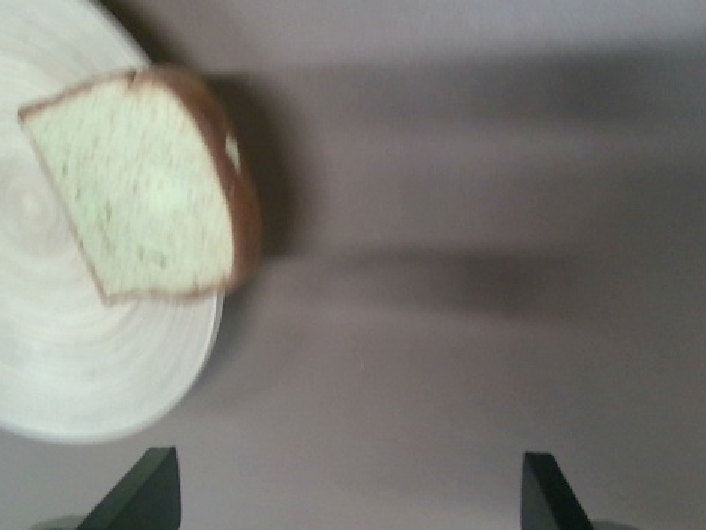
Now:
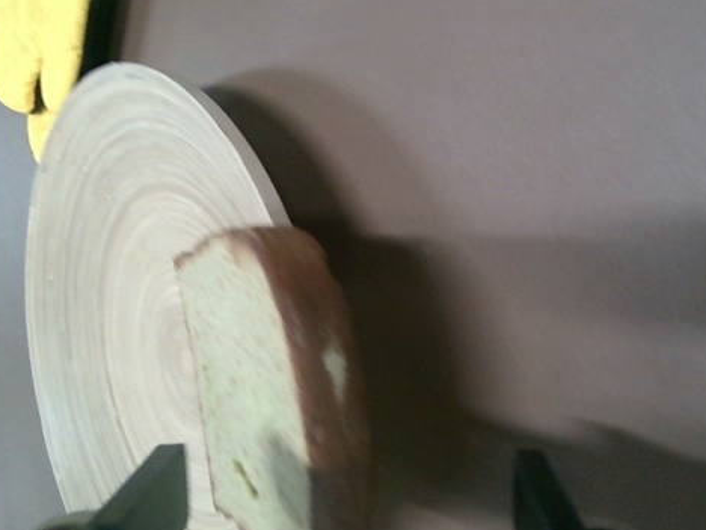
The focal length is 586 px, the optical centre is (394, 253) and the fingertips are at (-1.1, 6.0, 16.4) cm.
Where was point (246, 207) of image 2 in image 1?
[99, 56]
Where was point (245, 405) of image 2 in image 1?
[150, 200]
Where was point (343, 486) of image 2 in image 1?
[247, 222]
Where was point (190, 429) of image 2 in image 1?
[48, 262]
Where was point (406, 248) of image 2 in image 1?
[232, 81]
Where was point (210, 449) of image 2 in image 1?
[94, 258]
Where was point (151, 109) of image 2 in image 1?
out of view
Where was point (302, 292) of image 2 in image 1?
[202, 107]
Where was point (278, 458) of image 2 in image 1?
[194, 220]
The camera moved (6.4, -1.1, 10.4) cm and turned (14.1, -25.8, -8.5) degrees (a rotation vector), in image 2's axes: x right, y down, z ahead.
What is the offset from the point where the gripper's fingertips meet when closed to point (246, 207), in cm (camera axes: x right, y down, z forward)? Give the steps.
Match in image 1: (99, 56)
Lens distortion: small
Corrected for the turn = (99, 56) rotated by (-14.1, 25.8, 8.5) degrees = (409, 203)
Parallax in x = 409 - 246 = 163 px
Pixels from centre = 409 - 394 = 15 px
Depth = (focal length · move right - pixels from centre · move ahead) / parallax = (586 · 6.4 - 15 · 10.4) / 163 = (3750.4 - 156) / 163 = 3594.4 / 163 = 22.1 cm
Right of the camera = (x - centre x) · depth / focal length = (246 - 394) · 22.1 / 586 = -5.6 cm
Down from the camera = (y - centre y) · depth / focal length = (207 - 253) · 22.1 / 586 = -1.7 cm
Offset = (right, down, depth) - fingertips = (-5.6, -1.7, 22.1) - (-1.1, 6.0, 16.4) = (-4.5, -7.7, 5.7) cm
If I closed now, would that point be between the fingertips? no
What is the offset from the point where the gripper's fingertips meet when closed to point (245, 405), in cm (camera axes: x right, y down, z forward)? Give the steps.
Match in image 1: (150, 200)
Lens distortion: small
Corrected for the turn = (150, 200) rotated by (-14.1, 25.8, 8.5) degrees = (426, 331)
Parallax in x = 426 - 245 = 181 px
Pixels from centre = 426 - 394 = 32 px
Depth = (focal length · move right - pixels from centre · move ahead) / parallax = (586 · 6.4 - 32 · 10.4) / 181 = (3750.4 - 332.8) / 181 = 3417.6 / 181 = 18.9 cm
Right of the camera = (x - centre x) · depth / focal length = (245 - 394) · 18.9 / 586 = -4.8 cm
Down from the camera = (y - centre y) · depth / focal length = (405 - 253) · 18.9 / 586 = 4.9 cm
Offset = (right, down, depth) - fingertips = (-4.8, 4.9, 18.9) - (-1.1, 6.0, 16.4) = (-3.7, -1.1, 2.5) cm
If I closed now, would that point be between the fingertips? no
